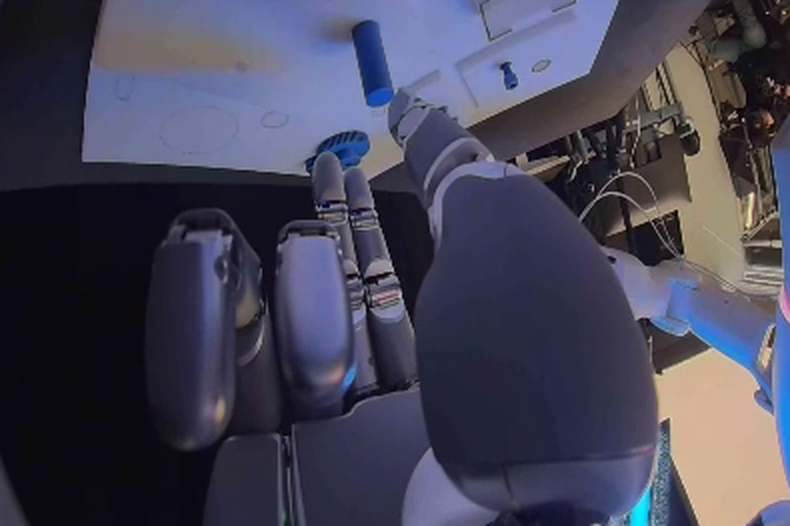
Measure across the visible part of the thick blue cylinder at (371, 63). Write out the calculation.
True size ≈ 4.3 cm
Edges: (363, 23), (381, 105)
Apparent size = √((381 − 363)² + (105 − 23)²) = 84 px
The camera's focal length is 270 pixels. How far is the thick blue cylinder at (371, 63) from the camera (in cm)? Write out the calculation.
Distance from the camera = focal length × true size / apparent size = 270 × 4.3 / 84 = 13.8 cm
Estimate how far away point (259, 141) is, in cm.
21.5
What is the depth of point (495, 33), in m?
0.162
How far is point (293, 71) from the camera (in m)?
0.156
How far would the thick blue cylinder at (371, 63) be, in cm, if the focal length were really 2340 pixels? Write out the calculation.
Distance from the camera = focal length × true size / apparent size = 2340 × 4.3 / 84 = 119.8 cm
